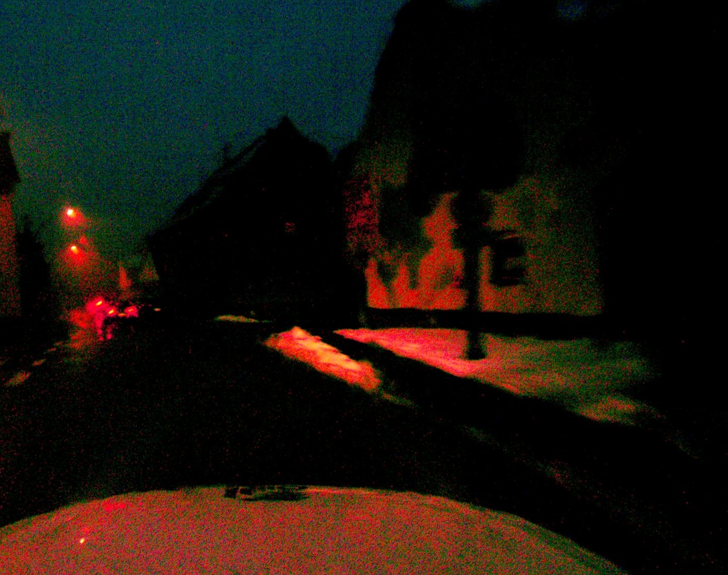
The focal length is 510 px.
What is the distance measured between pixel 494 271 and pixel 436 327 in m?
2.53

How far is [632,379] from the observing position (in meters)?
7.97

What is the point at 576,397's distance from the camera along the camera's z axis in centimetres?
700

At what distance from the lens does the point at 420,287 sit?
15934mm

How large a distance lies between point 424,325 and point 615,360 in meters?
7.11

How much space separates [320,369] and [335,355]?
3.37 feet

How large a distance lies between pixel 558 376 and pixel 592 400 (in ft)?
4.43

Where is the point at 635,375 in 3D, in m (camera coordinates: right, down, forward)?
(3.74, 1.23, 8.15)

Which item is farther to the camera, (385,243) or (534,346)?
(385,243)

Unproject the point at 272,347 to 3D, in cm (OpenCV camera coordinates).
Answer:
(-252, 166, 1398)

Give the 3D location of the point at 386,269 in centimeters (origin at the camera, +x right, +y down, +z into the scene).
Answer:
(67, -58, 1719)

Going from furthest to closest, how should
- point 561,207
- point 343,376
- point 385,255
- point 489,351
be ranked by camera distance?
1. point 385,255
2. point 561,207
3. point 489,351
4. point 343,376

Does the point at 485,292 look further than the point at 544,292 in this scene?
Yes

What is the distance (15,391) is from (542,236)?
449 inches

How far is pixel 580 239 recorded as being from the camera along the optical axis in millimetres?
12115

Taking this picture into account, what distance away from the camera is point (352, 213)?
53.6ft

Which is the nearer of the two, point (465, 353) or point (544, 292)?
point (465, 353)

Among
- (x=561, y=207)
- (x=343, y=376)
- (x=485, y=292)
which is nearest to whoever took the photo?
(x=343, y=376)

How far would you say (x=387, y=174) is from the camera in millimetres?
16921

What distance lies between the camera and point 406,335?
12521mm

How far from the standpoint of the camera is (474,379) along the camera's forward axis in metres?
8.31

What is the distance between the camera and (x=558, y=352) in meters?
9.93

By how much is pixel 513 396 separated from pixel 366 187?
9607mm
